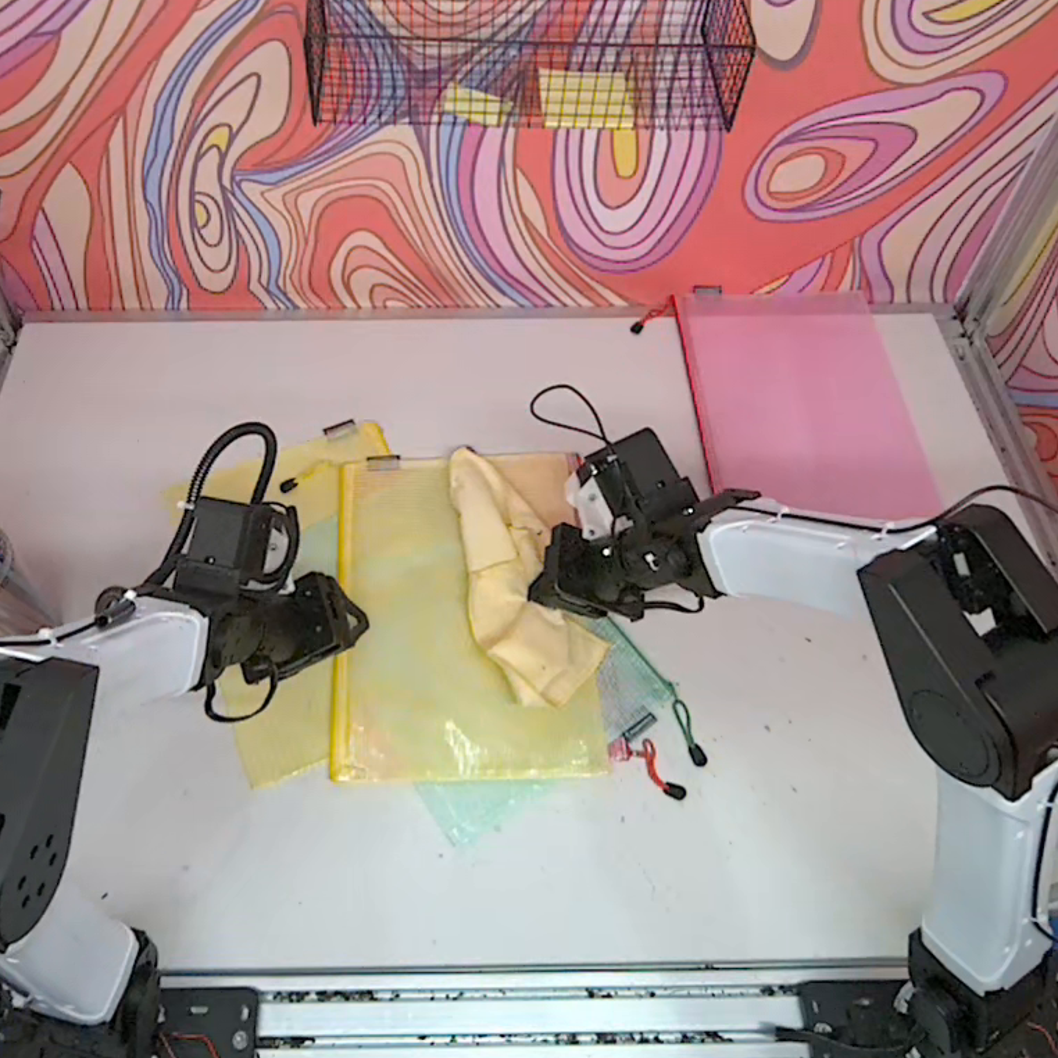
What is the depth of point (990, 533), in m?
0.560
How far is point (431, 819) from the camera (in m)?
0.852
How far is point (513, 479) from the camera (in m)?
1.060
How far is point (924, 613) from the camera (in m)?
0.534
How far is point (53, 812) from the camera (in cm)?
48.0
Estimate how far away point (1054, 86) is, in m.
1.047
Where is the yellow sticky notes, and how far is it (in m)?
(604, 103), 0.846 m
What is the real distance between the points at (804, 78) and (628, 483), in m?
0.503
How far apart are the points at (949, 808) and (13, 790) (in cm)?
51.4
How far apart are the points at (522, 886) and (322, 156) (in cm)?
74.8
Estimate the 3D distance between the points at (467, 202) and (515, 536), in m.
0.396
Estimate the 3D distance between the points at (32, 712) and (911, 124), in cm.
102.2
